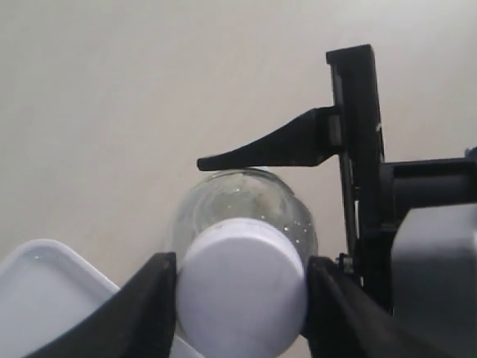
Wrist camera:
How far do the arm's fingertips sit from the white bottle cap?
around 1.8 centimetres

